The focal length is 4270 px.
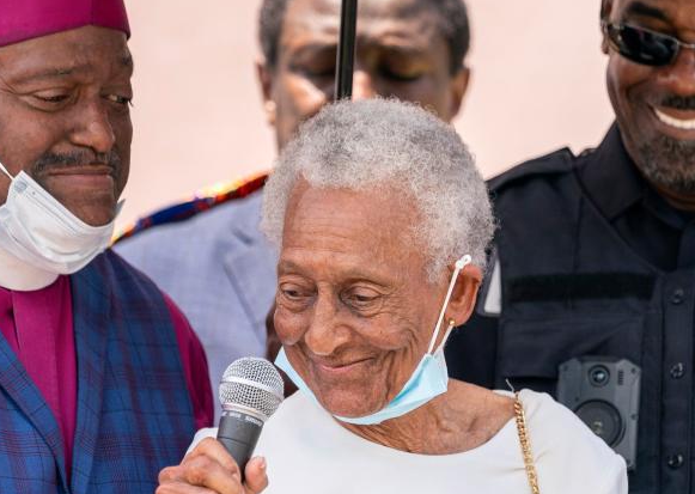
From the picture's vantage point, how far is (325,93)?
10324 millimetres

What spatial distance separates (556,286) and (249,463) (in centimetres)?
273

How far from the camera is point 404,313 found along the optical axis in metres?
6.55

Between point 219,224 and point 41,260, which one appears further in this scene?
point 219,224

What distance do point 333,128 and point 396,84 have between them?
12.4 feet

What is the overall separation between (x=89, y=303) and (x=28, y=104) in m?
0.63

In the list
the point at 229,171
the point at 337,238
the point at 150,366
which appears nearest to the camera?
the point at 337,238

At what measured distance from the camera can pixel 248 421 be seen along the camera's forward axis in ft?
18.6

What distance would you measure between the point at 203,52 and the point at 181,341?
446 centimetres

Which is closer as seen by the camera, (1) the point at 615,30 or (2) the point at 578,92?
(1) the point at 615,30

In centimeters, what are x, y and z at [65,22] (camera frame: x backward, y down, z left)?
(-705, -37, 47)

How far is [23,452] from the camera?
6855 millimetres

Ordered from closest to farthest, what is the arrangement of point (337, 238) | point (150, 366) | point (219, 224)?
1. point (337, 238)
2. point (150, 366)
3. point (219, 224)

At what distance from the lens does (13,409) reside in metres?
6.92

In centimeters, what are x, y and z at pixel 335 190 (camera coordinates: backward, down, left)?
(-649, -9, 2)

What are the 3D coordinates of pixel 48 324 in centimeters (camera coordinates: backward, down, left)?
(-728, 13, 51)

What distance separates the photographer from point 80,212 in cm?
703

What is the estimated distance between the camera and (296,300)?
6493 mm

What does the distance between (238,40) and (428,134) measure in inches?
219

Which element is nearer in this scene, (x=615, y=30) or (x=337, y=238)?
(x=337, y=238)

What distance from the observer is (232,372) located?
18.8 ft

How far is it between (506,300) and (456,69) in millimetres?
2597

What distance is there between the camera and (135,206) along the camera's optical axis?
39.9 ft
